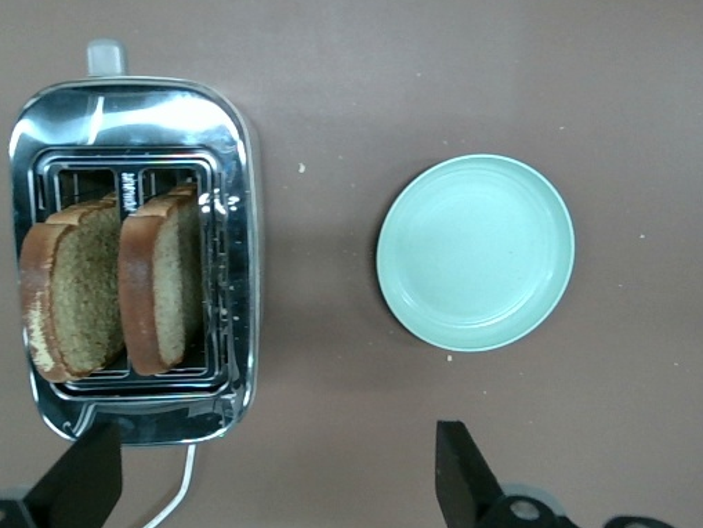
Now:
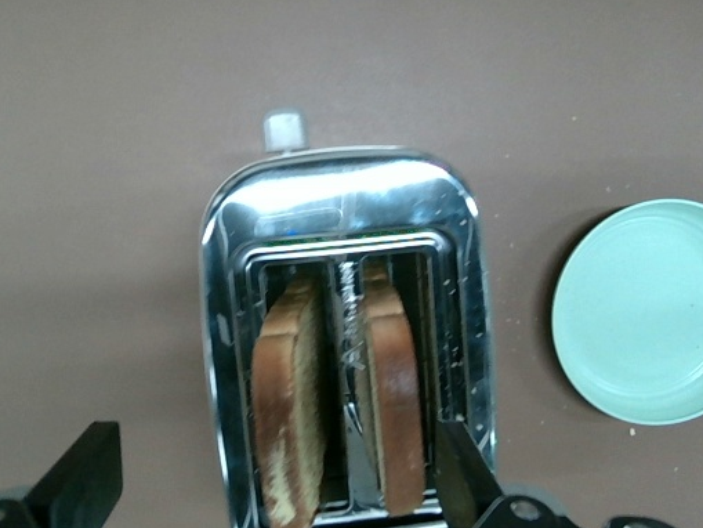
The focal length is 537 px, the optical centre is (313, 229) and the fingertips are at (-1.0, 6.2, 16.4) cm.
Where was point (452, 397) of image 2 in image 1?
[215, 291]
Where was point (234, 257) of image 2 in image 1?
[34, 160]
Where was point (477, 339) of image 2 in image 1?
[236, 245]
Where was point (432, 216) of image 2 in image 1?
[201, 139]
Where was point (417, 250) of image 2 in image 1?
[190, 168]
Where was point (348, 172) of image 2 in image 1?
[131, 97]
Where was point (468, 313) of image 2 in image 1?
[229, 223]
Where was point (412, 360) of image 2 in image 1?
[157, 251]
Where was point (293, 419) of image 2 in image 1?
[50, 287]
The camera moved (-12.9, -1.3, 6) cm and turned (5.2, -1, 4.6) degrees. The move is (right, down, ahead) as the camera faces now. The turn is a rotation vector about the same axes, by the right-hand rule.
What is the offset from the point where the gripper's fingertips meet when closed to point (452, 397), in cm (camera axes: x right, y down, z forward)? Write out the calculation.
Match in image 1: (215, 291)
Lens distortion: small
Without the rotation = (215, 291) rotated by (-5.2, 1, -4.6) degrees = (231, 348)
Parallax in x = 231 - 452 = -221 px
Pixels from centre = 231 - 313 = -82 px
Depth = (focal length * move right - pixels from centre * move ahead) / parallax = (537 * (-12.9) - (-82) * 6) / (-221) = (-6927.3 - (-492)) / (-221) = -6435.3 / (-221) = 29.1 cm
Right of the camera = (x - centre x) * depth / focal length = (452 - 313) * 29.1 / 537 = 7.5 cm
Down from the camera = (y - centre y) * depth / focal length = (397 - 229) * 29.1 / 537 = 9.1 cm
From the fingertips = (right, down, depth) - fingertips = (7.5, 9.1, 29.1) - (-1.0, 6.2, 16.4) = (8.5, 2.9, 12.7) cm
Between the fingers? no
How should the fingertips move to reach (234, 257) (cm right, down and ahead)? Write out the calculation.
Match in image 1: (34, 160)
Lens distortion: small
Without the rotation = (34, 160) rotated by (-5.2, 1, -4.6) degrees = (45, 231)
Parallax in x = 45 - 234 = -189 px
Pixels from centre = 45 - 313 = -268 px
Depth = (focal length * move right - pixels from centre * move ahead) / parallax = (537 * (-12.9) - (-268) * 6) / (-189) = (-6927.3 - (-1608)) / (-189) = -5319.3 / (-189) = 28.1 cm
Right of the camera = (x - centre x) * depth / focal length = (234 - 313) * 28.1 / 537 = -4.1 cm
Down from the camera = (y - centre y) * depth / focal length = (257 - 229) * 28.1 / 537 = 1.5 cm
From the fingertips = (right, down, depth) - fingertips = (-4.1, 1.5, 28.1) - (-1.0, 6.2, 16.4) = (-3.1, -4.7, 11.7) cm
Between the fingers? no
